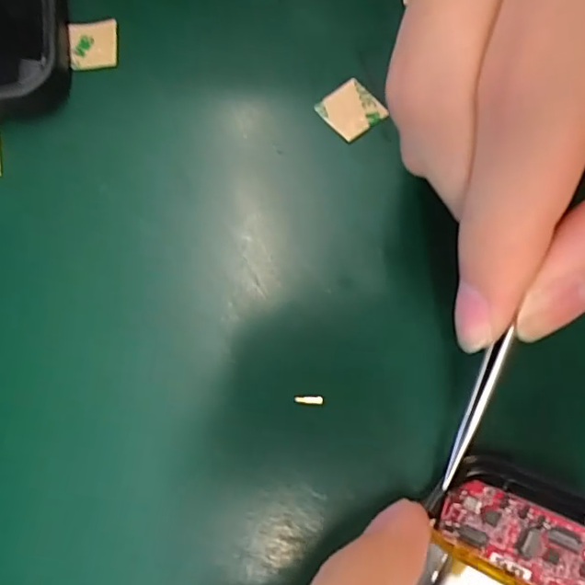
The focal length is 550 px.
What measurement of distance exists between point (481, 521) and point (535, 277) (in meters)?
0.05

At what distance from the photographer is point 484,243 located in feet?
0.34

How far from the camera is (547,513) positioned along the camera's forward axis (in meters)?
0.11

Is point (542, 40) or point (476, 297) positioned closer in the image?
point (542, 40)

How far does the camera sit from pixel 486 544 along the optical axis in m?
0.11

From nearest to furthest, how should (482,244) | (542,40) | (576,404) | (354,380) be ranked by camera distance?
(542,40) → (482,244) → (576,404) → (354,380)

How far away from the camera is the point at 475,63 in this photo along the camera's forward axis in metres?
0.10

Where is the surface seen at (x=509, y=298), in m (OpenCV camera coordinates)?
(0.041, 0.001, 0.103)

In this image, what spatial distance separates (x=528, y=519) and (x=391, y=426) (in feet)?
0.37

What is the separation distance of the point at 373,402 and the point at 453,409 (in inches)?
3.95

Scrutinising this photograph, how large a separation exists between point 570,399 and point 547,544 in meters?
0.03

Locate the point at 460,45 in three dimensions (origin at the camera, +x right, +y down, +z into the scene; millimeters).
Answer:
(29, -43, 95)

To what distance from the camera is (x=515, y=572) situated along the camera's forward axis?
0.344 feet

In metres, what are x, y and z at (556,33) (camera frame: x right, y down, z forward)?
(0.039, -0.039, 0.082)

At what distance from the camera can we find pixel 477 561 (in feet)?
0.36

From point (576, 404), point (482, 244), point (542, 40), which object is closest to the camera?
point (542, 40)

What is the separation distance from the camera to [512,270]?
0.333 ft

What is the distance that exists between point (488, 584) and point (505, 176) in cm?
7.6

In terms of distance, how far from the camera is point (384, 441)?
22.3 cm

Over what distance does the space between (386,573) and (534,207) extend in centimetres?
6.6

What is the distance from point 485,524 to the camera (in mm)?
113

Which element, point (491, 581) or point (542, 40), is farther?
point (491, 581)

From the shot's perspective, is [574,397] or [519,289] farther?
[574,397]
